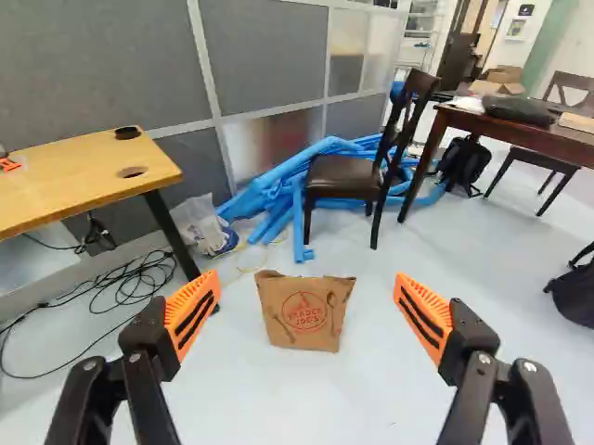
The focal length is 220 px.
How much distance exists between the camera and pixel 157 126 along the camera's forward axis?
1052mm

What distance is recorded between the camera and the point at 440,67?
5.953 metres

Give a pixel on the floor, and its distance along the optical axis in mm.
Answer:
[390,372], 884 mm

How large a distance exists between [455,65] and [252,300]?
8036mm

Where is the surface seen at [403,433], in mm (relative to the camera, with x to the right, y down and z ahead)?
(330, 690, 742)

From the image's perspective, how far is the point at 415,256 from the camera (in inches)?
54.15

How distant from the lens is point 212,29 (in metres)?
0.994

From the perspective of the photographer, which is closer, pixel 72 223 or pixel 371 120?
pixel 72 223

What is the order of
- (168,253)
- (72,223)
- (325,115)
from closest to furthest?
(72,223), (168,253), (325,115)

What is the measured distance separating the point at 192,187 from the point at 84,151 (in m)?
0.583

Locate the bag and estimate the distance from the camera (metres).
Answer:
(305,312), 0.892 metres

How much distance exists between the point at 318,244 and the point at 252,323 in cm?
62.9

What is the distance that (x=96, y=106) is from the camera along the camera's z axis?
875 mm

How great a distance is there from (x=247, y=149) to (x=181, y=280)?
2.904 feet

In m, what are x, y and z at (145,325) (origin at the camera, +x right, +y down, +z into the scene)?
(-0.087, 0.051, 0.118)

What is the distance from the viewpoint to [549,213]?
1.766m

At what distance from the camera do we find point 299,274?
1250 millimetres

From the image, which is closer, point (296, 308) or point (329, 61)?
point (296, 308)

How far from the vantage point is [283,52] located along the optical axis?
49.88 inches

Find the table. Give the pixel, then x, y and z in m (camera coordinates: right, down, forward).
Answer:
[84, 181], at (-0.600, -0.136, 0.586)
